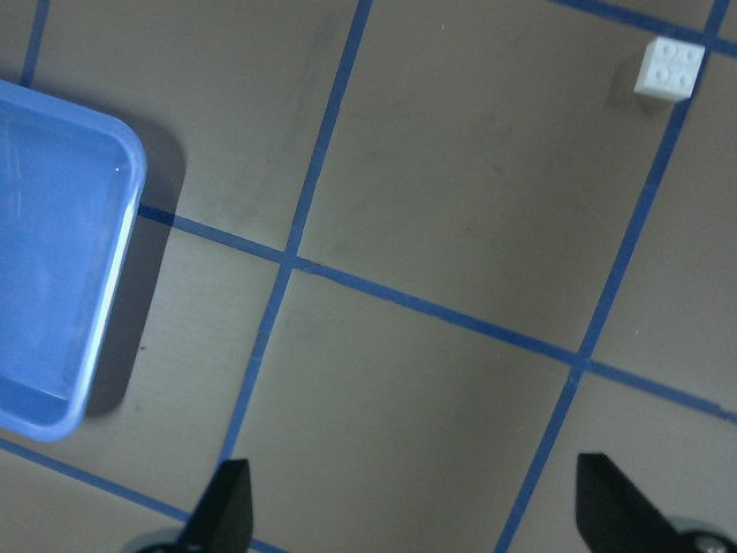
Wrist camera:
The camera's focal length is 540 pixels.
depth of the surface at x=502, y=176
39.5 cm
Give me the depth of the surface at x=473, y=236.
40.3 cm
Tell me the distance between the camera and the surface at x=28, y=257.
44.2 cm
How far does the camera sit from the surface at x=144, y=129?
41.8 cm
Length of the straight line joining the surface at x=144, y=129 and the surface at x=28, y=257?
14.7 cm
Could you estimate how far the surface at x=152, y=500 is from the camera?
46.2 cm
